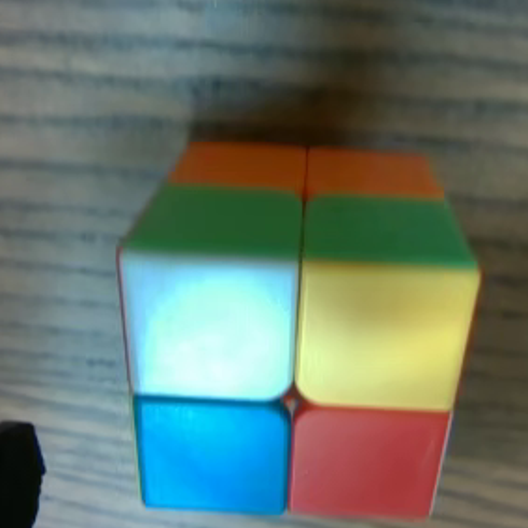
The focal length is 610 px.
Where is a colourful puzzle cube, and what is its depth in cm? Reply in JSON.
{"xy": [297, 264], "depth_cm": 8.2}
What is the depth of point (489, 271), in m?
0.139
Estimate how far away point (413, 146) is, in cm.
12.6
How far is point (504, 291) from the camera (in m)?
0.141
